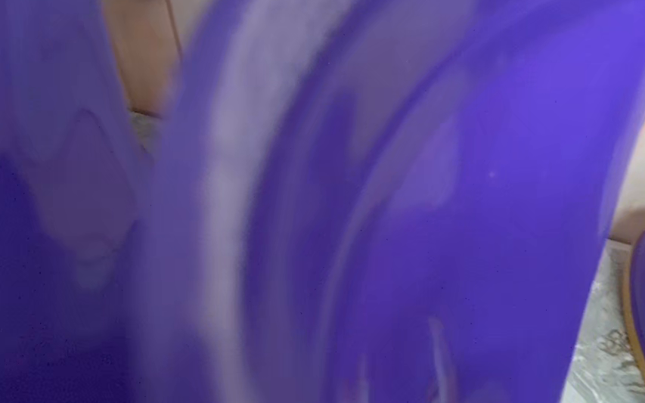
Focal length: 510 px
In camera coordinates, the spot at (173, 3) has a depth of 35.1 centimetres.
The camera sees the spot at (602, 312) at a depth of 30.2 centimetres.
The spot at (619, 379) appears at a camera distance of 27.8 centimetres.
